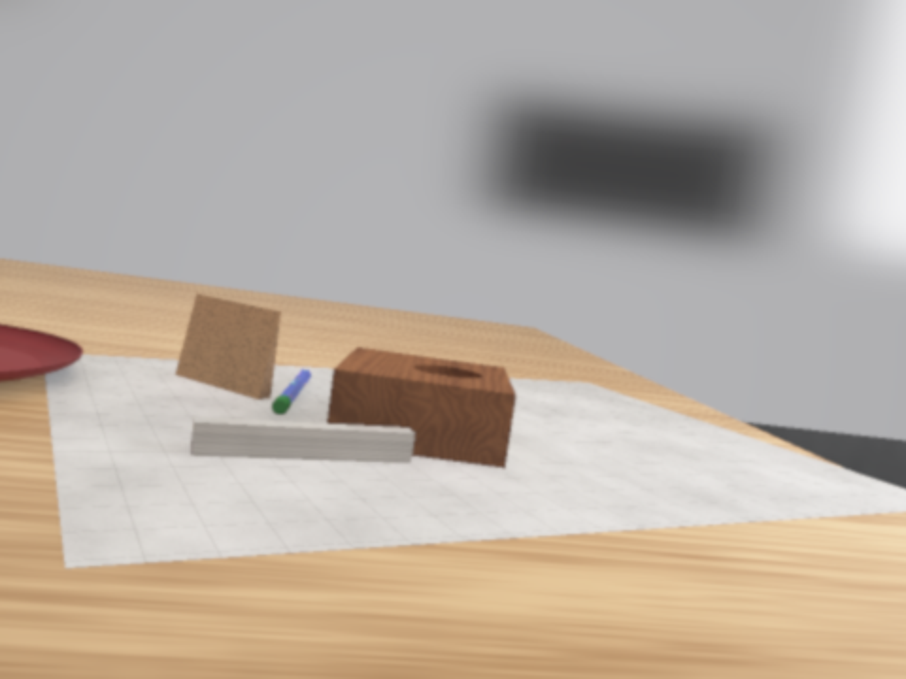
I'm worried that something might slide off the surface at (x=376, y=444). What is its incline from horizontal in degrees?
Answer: 90
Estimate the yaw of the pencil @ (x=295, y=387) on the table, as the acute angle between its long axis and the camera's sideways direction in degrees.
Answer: 86
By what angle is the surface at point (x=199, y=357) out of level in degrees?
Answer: 79
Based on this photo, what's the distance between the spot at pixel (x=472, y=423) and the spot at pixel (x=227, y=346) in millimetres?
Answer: 191
